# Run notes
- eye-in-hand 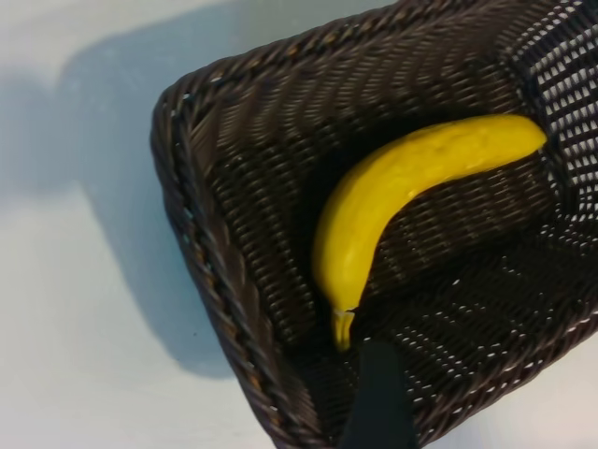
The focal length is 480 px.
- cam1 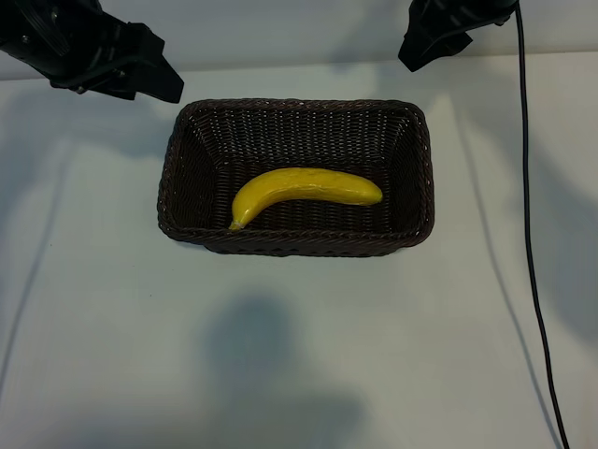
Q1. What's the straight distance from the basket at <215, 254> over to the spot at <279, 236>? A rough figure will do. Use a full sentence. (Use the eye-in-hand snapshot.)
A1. The direct distance between the basket at <215, 254> and the spot at <279, 236> works out to 0.04 m.

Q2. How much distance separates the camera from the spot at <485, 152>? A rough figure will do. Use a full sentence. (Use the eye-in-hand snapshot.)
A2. The photo places the spot at <485, 152> at a depth of 0.15 m.

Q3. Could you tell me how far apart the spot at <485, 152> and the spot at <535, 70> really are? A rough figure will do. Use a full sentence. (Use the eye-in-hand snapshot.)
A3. The Euclidean distance from the spot at <485, 152> to the spot at <535, 70> measures 0.04 m.

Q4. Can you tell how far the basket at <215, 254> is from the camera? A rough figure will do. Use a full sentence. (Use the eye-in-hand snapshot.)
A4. The basket at <215, 254> lies at roughly 0.11 m from the camera.

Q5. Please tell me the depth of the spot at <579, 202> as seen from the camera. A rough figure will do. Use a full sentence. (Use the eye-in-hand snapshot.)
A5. The estimated depth of the spot at <579, 202> from the camera is 0.17 m.

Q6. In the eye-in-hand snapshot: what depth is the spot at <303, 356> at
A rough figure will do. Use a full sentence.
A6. The spot at <303, 356> has a depth from the camera of 0.14 m.

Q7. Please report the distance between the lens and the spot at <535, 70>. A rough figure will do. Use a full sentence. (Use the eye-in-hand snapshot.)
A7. The scene depth at the spot at <535, 70> is 0.16 m.

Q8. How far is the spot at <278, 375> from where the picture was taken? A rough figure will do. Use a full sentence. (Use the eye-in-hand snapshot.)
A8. The estimated depth of the spot at <278, 375> from the camera is 0.12 m.

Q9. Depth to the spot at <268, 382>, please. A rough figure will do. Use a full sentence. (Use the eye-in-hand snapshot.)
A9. The spot at <268, 382> sits 0.11 m from the camera.

